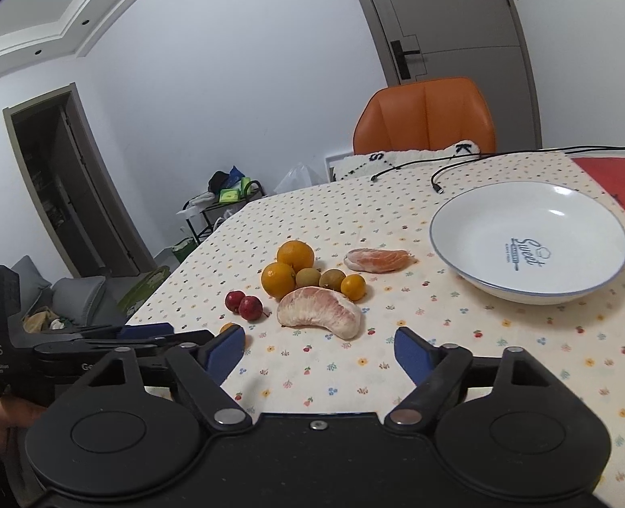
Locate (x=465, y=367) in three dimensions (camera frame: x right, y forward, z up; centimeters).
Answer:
(4.4, 7.5, -3.3)

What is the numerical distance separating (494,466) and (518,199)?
350 millimetres

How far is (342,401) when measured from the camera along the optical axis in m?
0.195

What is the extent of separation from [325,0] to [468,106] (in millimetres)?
1244

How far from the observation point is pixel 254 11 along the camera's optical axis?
1.396m

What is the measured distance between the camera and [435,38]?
1.238m

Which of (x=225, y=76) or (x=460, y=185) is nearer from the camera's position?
(x=460, y=185)

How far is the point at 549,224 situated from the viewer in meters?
0.256

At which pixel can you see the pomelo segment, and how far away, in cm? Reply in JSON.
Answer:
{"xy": [319, 310], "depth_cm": 26.8}

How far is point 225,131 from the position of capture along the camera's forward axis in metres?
1.936

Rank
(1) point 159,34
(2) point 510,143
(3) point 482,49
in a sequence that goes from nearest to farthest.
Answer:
(3) point 482,49
(2) point 510,143
(1) point 159,34

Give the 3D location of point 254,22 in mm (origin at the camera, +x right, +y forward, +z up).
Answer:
(-372, 1441, 1448)

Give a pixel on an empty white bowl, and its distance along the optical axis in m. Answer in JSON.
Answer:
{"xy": [529, 244], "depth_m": 0.252}

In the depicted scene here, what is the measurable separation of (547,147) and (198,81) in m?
2.286

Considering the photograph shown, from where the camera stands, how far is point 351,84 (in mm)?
1553

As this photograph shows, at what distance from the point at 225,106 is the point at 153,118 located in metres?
0.720

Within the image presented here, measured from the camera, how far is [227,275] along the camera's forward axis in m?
0.420

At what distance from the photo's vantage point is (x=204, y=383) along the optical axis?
6.8 centimetres

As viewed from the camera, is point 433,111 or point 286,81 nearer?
point 433,111
